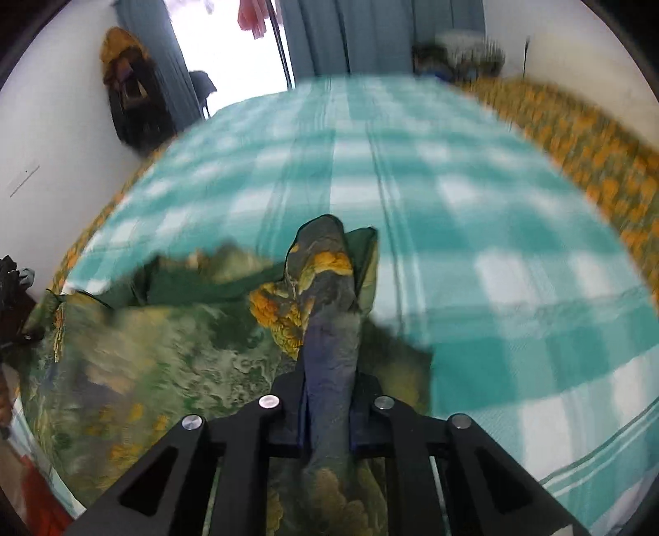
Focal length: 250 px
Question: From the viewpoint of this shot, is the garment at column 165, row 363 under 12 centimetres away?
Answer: no

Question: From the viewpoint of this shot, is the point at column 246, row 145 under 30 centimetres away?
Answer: no

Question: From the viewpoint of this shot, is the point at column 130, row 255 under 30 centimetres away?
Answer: no

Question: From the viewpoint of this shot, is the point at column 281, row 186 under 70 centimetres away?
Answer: yes

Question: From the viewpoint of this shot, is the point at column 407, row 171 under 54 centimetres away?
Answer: yes

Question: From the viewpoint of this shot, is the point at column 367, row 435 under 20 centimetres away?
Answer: yes

